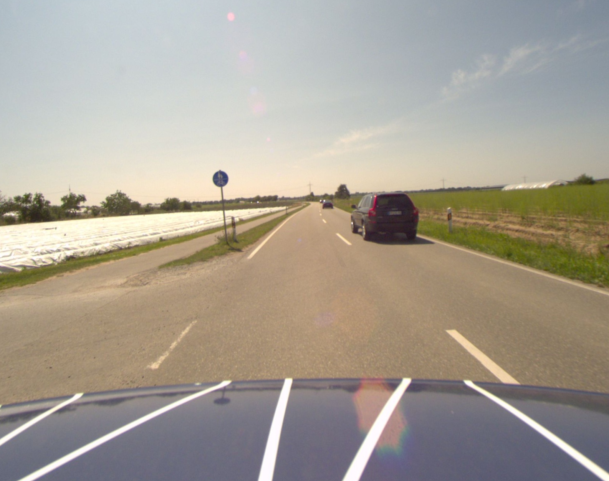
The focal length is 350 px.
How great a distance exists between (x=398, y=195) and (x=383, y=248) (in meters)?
1.78

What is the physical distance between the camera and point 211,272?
8.94 m

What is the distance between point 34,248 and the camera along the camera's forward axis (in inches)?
782

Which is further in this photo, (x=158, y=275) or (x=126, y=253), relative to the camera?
(x=126, y=253)

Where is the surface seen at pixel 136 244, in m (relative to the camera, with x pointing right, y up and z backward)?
(-9.64, -0.18, -19.65)

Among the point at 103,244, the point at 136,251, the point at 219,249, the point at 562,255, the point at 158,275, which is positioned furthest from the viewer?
the point at 103,244

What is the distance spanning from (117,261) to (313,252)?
7.02 m

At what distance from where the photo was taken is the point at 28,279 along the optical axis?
31.8 feet

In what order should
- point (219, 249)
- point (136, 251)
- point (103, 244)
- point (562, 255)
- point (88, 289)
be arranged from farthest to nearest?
1. point (103, 244)
2. point (136, 251)
3. point (219, 249)
4. point (562, 255)
5. point (88, 289)

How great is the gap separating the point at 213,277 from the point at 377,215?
522cm

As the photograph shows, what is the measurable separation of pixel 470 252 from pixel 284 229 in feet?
37.1

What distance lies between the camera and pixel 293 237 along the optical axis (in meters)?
15.9

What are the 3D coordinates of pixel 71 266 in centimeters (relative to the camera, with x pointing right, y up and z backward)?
(-842, -93, -1241)

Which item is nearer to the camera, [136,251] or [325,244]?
[325,244]

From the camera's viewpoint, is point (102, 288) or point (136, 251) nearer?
point (102, 288)

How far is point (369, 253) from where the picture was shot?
427 inches

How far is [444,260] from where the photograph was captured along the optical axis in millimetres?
9322

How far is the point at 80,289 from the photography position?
7.93 metres

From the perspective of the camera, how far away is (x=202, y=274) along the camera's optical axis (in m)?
8.83

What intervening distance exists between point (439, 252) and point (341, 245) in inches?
135

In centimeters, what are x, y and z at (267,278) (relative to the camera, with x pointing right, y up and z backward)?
(-81, -80, -766)

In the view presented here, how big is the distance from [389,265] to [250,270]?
11.2 feet

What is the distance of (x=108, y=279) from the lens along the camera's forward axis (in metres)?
8.96
